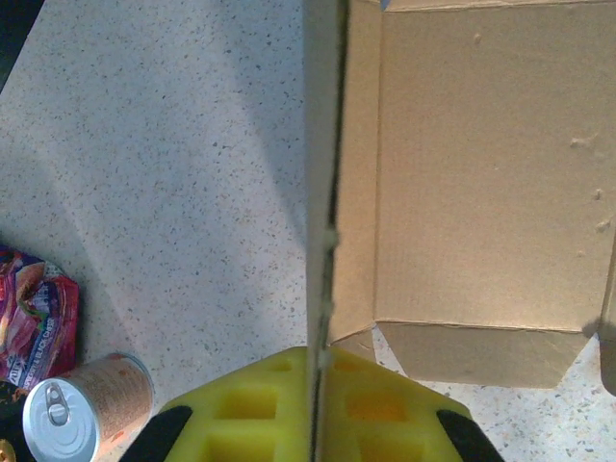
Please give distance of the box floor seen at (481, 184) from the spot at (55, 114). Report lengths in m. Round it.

That's roughly 0.40 m.

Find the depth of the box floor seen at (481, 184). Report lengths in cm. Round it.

23 cm, roughly.

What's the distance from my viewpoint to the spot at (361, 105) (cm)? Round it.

I'd estimate 24 cm.

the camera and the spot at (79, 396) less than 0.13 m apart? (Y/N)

N.

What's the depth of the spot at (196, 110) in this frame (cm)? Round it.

About 32 cm from the camera.

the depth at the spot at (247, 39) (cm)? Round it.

About 31 cm.

